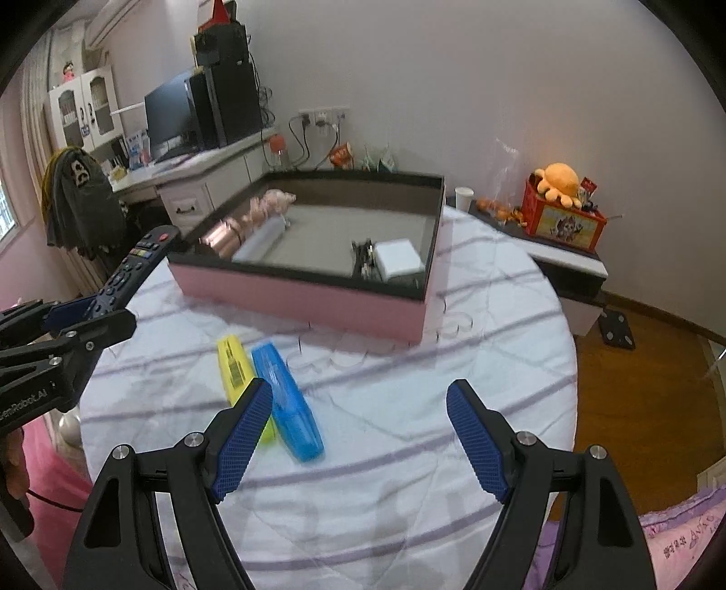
How far from the camera would you say the surface at (x=134, y=212) is (cm)? Number only.
=> 101.7
How far is the striped bedsheet near (x=407, y=408) from where the picture was taken (cm)? Number only.
=> 18.5
Report the depth value at the surface at (x=358, y=328). [cm] Number only.
=> 23.3
In this picture, how far from the camera is the surface at (x=573, y=327) (cm)? Number only.
=> 93.3
Need depth of the surface at (x=457, y=489) from the camera. [cm] Number only.
=> 13.9
Give me the range from the camera to the surface at (x=218, y=420). [cm] Number only.
=> 8.0
